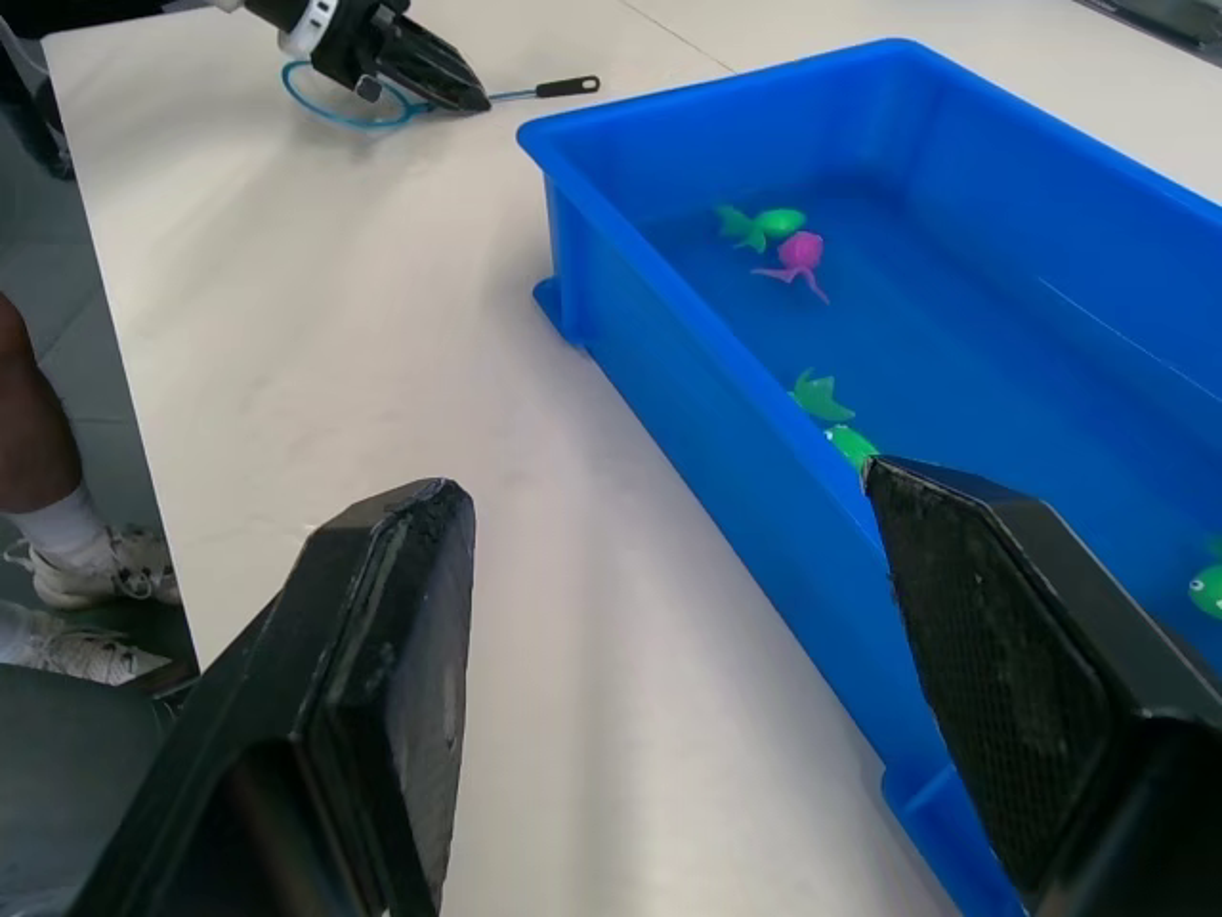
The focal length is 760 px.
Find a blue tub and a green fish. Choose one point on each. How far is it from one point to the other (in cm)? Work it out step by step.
Blue tub: at (871, 142), depth: about 36.3 cm
Green fish: at (774, 224), depth: about 35.5 cm
Offset in the image plane: about 6.5 cm
Depth offset = 36.3 - 35.5 = 0.8 cm
Distance = sqrt(offset in the image plane^2 + depth offset^2) = sqrt(6.5^2 + 0.8^2) = 6.5 cm
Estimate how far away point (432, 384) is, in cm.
32.5
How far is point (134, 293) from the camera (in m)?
0.367
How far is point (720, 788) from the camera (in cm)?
21.7
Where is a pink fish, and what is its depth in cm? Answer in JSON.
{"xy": [799, 253], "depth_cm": 34.4}
